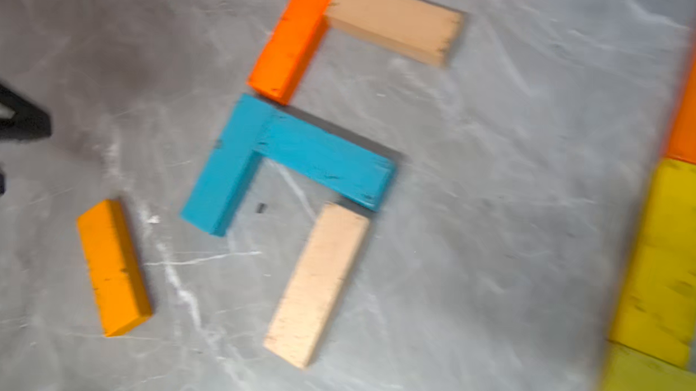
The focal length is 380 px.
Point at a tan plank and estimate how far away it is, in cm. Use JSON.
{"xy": [321, 271], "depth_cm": 22.2}
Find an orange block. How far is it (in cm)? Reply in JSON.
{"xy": [284, 58], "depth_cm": 25.6}
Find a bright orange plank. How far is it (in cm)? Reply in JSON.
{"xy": [123, 305], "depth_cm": 24.9}
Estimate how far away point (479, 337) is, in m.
0.208
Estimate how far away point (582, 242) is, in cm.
20.5
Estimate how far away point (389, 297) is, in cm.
22.4
